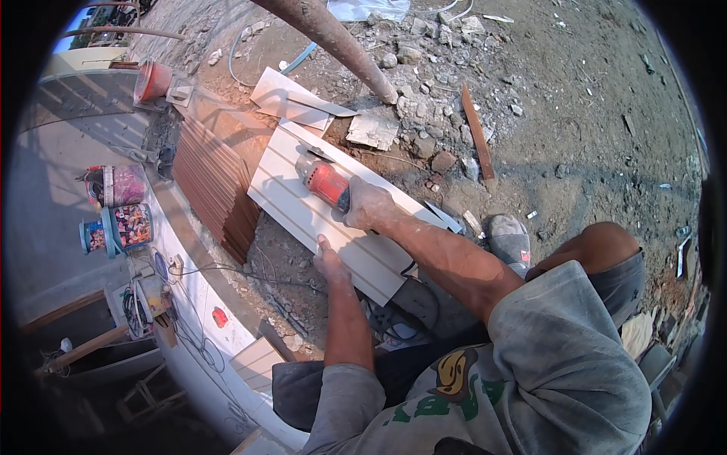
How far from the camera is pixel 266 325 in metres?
0.864

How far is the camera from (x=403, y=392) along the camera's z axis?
34.2 cm

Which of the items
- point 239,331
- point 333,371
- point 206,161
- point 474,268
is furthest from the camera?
point 239,331

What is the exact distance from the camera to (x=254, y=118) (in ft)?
2.285

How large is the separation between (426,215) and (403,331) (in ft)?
0.994

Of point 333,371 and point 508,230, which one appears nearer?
point 333,371

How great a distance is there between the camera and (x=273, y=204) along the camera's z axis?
0.597m

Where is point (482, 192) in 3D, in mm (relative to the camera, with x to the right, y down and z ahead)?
(295, -99, 520)

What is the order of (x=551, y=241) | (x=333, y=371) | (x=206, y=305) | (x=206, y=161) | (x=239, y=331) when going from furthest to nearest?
(x=206, y=305) > (x=239, y=331) > (x=206, y=161) > (x=551, y=241) > (x=333, y=371)

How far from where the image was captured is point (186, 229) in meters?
0.966

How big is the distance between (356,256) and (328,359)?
0.253 m

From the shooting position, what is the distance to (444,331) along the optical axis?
51.2cm

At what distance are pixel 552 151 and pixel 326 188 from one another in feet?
1.918

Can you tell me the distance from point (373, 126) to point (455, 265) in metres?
0.415

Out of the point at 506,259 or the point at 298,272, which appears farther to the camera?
the point at 298,272

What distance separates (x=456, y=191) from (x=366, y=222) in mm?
279

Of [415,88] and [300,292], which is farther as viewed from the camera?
[300,292]

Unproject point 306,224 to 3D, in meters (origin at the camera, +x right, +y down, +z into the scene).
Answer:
(-0.143, -0.020, 0.572)

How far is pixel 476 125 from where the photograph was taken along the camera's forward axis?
0.467 meters

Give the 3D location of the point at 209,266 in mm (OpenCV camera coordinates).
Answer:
(-721, 158, 910)

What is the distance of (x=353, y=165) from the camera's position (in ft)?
1.645

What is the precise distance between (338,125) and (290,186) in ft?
0.694

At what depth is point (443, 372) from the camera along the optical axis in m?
0.278
